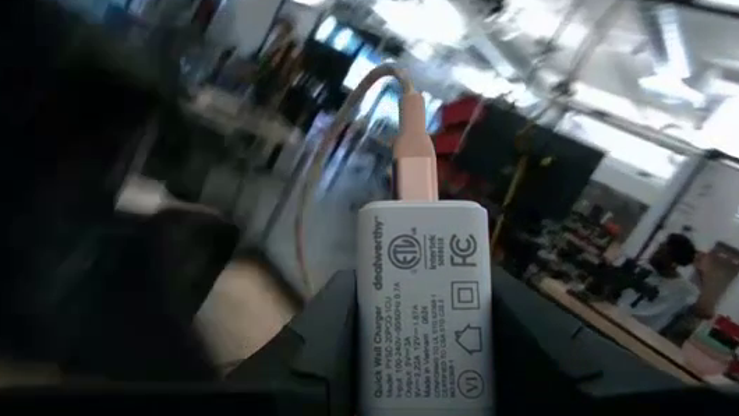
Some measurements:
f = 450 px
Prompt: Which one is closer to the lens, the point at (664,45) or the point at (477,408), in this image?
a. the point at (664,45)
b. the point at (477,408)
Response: b

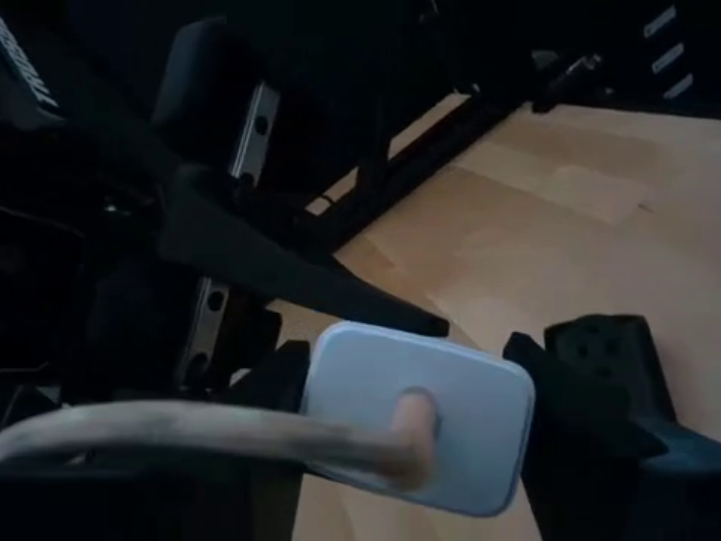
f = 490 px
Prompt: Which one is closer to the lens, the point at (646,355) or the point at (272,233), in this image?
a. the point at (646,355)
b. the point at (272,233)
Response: b

